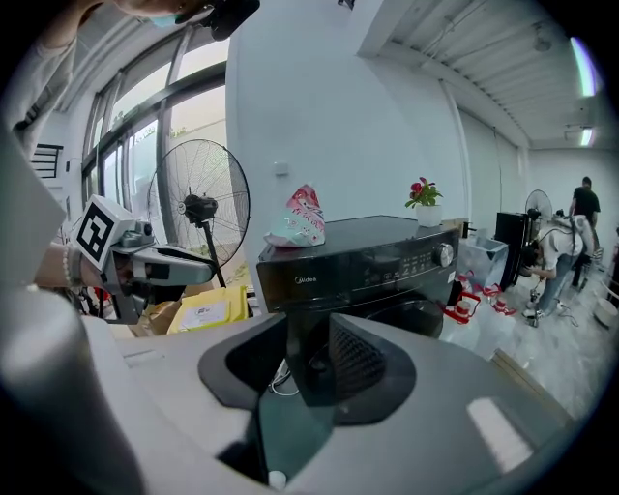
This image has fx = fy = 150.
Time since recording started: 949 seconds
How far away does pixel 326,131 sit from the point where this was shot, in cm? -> About 88.8 cm.
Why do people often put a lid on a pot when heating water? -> A lid keeps the heat in, so the water boils sooner.
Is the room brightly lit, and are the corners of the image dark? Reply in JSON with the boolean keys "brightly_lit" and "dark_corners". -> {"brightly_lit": true, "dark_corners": true}
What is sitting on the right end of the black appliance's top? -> It is a small potted plant with red flowers.
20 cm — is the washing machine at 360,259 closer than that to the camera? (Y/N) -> N
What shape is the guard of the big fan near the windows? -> The fan's guard is round.
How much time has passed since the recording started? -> 949 seconds have passed since the recording started.
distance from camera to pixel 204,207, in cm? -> Roughly 74.9 cm from the viewpoint.
